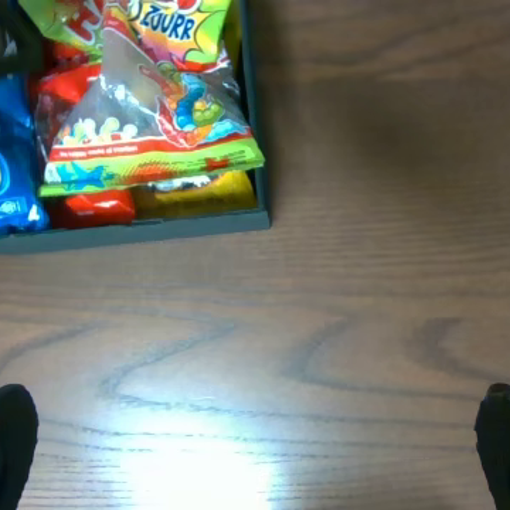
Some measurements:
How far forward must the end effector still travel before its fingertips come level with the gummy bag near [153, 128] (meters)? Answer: About 0.189 m.
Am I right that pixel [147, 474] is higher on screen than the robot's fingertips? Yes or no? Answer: No.
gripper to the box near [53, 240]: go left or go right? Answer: Left.
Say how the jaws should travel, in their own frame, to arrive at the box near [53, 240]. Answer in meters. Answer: 0.129 m left; 0.044 m down; 0.199 m forward.
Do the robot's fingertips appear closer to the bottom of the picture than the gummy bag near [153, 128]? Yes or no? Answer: Yes.
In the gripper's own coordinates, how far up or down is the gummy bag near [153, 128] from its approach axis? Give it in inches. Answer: 1.1 in up.
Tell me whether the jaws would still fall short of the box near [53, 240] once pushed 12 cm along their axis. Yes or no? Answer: Yes.
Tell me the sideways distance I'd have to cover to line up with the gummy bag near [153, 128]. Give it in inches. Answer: 2.2 in left.
